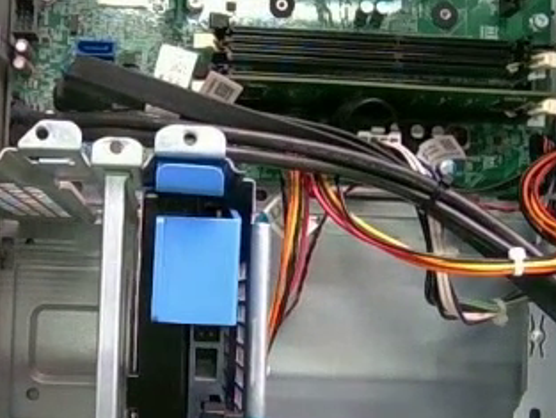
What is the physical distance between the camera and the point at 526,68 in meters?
0.330

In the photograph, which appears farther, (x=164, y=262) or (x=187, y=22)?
(x=187, y=22)

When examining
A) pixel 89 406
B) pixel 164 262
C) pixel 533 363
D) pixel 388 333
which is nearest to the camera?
pixel 164 262

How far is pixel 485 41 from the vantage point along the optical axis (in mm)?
337

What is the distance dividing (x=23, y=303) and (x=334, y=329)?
0.145 metres

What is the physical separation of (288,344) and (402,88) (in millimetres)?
123

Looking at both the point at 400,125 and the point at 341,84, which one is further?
the point at 400,125

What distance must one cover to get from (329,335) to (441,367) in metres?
0.056

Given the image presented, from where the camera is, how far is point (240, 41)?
0.315 metres

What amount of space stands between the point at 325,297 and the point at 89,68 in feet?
0.503

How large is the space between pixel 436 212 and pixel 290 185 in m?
0.054

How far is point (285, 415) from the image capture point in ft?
1.059

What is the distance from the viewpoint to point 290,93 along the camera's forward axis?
0.303 metres

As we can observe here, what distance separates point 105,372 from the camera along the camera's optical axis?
0.167 metres

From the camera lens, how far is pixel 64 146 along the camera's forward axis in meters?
0.167

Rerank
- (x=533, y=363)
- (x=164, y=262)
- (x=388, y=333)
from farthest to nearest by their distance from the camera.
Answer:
(x=388, y=333)
(x=533, y=363)
(x=164, y=262)

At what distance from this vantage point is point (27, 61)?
0.301 m

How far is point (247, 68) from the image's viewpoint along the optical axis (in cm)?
31.7

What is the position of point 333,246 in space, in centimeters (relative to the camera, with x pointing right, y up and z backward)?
(2.5, -1.8, -33.8)

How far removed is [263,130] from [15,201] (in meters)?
0.095

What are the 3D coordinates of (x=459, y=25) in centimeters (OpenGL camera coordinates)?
(8.1, 8.3, -34.3)

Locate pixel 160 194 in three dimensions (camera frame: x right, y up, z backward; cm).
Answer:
(-2.9, 0.3, -17.4)

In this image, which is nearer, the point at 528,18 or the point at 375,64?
the point at 375,64
